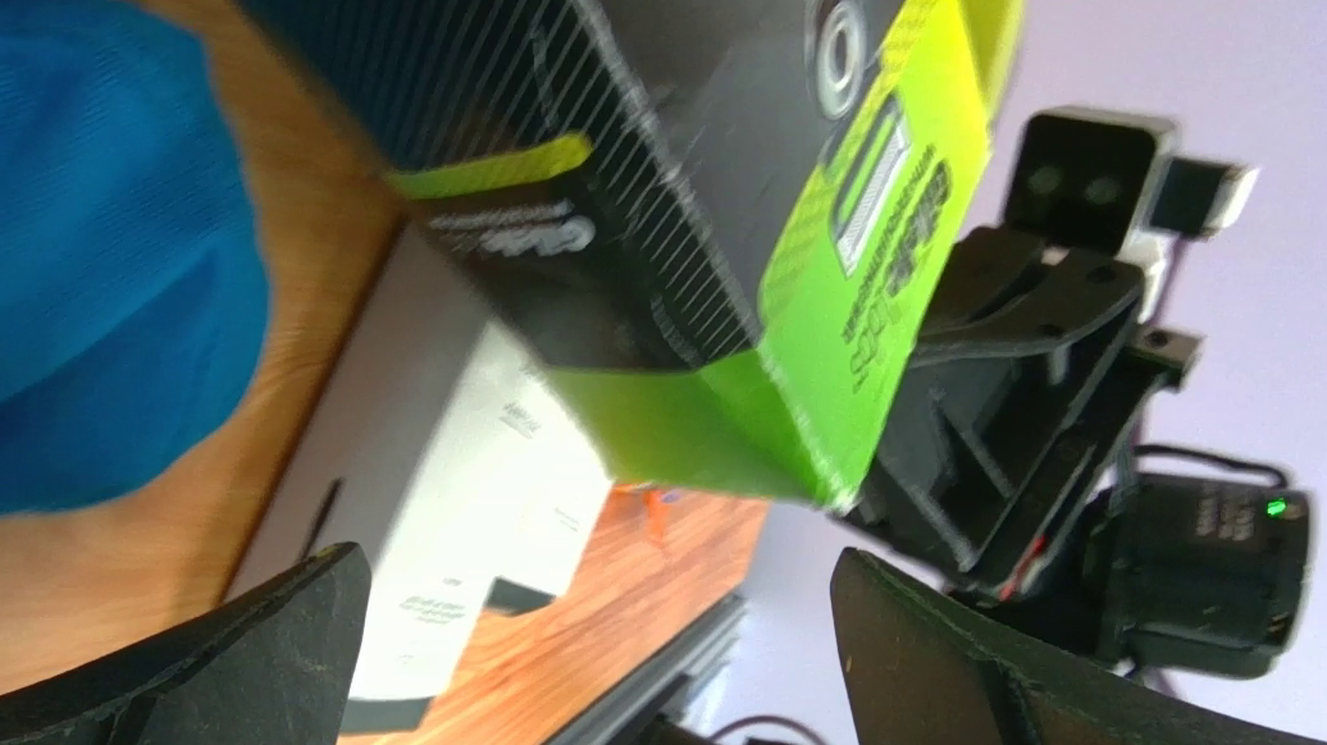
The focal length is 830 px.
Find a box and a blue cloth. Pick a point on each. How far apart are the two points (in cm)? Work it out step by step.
Box: at (411, 474), depth ≈ 17.5 cm
Blue cloth: at (18, 275), depth ≈ 9.6 cm
Difference in the image plane ≈ 3.7 cm
Depth difference = 17.5 - 9.6 = 7.9 cm
Straight-line distance = sqrt(difference in the image plane^2 + depth difference^2) = sqrt(3.7^2 + 7.9^2) = 8.7 cm
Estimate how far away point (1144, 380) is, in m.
0.237
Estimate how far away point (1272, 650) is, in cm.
26.8
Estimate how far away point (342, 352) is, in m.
0.192
